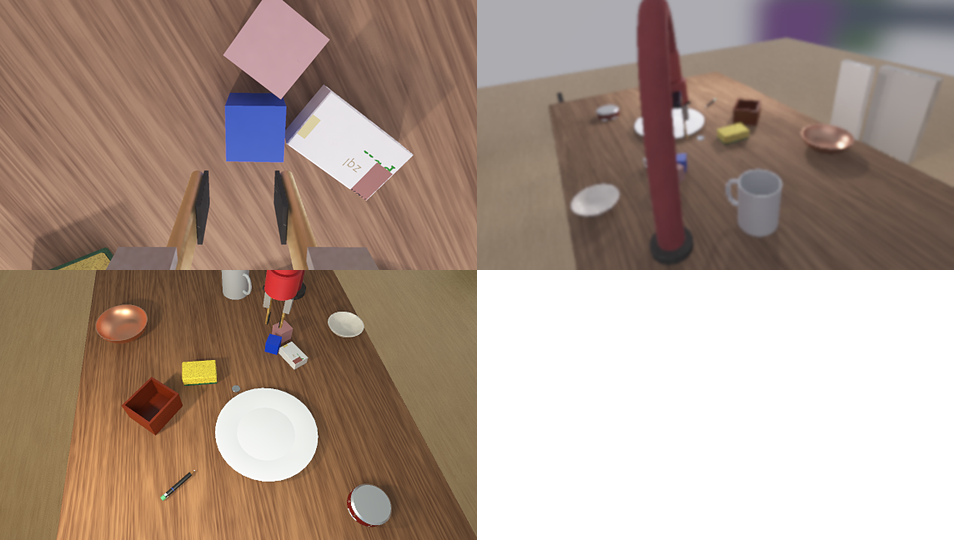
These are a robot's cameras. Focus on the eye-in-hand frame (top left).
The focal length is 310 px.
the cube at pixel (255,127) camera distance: 20.1 cm
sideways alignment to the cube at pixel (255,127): right 0.9 cm
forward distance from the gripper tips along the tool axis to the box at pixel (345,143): 7.2 cm
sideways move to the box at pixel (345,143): right 7.2 cm
